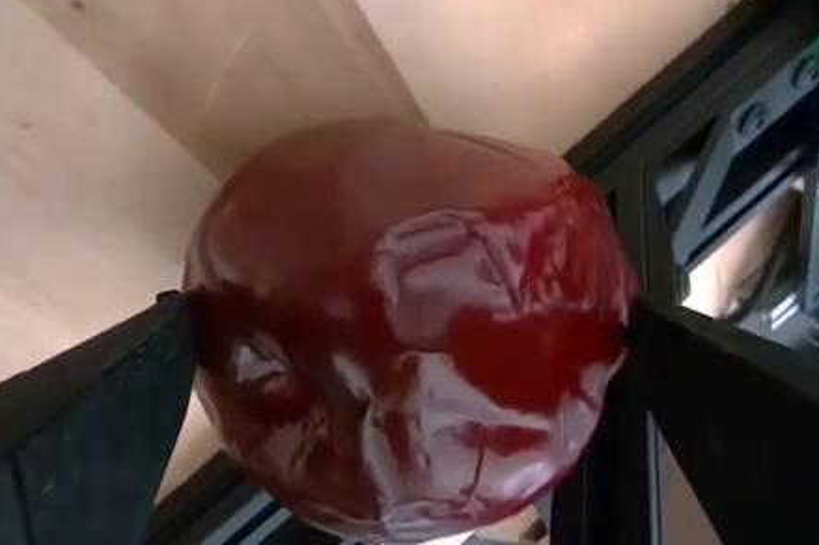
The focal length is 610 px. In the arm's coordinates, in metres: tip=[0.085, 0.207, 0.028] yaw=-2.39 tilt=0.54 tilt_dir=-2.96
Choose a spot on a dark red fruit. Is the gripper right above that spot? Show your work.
Dark red fruit: at (407, 321)
Where the gripper would land: (424, 314)
Error right in the picture ≈ -0.012 m
Error up in the picture ≈ 0.017 m
Picture right, in the arm's axes = (cos(yaw), sin(yaw)) = (cos(-2.39), sin(-2.39)) = (-0.731, -0.683)
Picture up, in the arm's axes = (-sin(yaw), cos(yaw)) = (0.683, -0.731)
Move = error right × picture right + error up × picture up = -0.012 × (-0.731, -0.683) + 0.017 × (0.683, -0.731) = (0.020, -0.004) m
Target = tip + move = (0.085, 0.207) + (0.020, -0.004) = (0.105, 0.203) m
Length of the move = √(0.020² + (-0.004)²) = 0.02040 m
Lined up (within 0.02 m)? 0.02040 ≥ 0.02, so no
